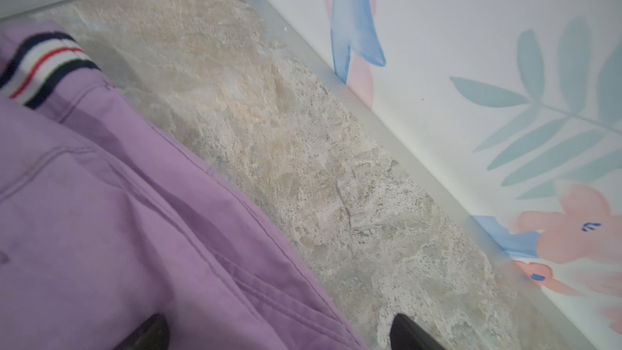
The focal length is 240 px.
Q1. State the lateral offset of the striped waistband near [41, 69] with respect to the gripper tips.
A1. Left: 107 mm.

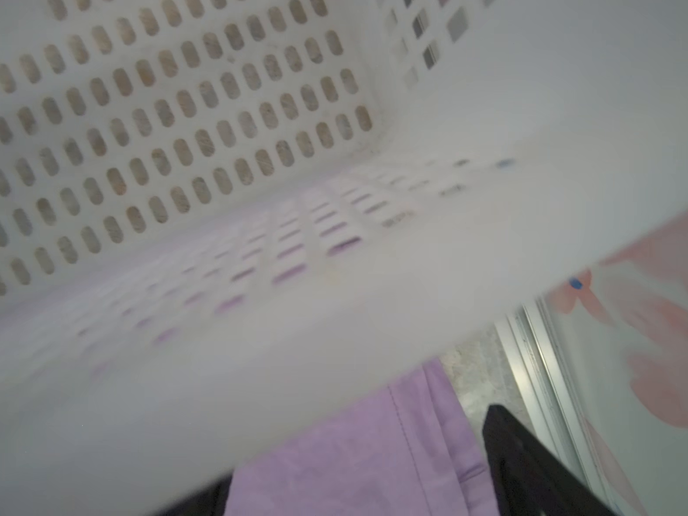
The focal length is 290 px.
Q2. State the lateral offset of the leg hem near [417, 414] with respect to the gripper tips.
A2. Right: 24 mm.

